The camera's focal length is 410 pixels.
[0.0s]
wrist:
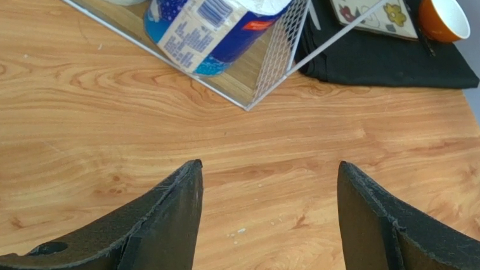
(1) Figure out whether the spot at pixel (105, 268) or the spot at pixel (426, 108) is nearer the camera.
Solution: spot at pixel (105, 268)
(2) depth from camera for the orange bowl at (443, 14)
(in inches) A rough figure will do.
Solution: 29
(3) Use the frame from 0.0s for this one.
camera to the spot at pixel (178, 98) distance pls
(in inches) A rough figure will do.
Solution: 16
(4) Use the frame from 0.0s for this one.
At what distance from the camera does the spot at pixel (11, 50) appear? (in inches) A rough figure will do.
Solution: 14
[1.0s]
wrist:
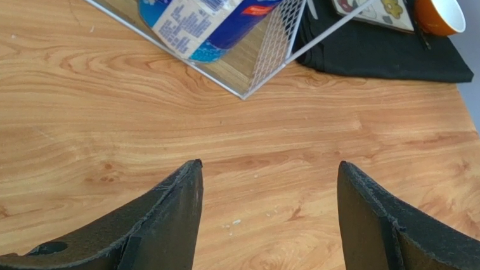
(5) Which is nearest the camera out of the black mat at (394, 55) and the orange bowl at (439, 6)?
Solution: black mat
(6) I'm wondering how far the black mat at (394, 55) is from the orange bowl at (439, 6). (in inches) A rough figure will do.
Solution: 8
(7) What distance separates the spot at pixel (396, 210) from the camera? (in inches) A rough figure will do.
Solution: 4
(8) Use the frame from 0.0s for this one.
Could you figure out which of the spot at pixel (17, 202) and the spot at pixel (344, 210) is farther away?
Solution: spot at pixel (17, 202)
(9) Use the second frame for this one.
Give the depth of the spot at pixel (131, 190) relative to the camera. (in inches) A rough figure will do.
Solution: 14
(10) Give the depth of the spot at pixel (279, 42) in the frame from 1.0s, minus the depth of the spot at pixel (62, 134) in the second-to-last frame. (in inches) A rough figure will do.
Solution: 5
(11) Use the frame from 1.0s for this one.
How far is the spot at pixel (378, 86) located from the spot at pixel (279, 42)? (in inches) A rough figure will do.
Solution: 9
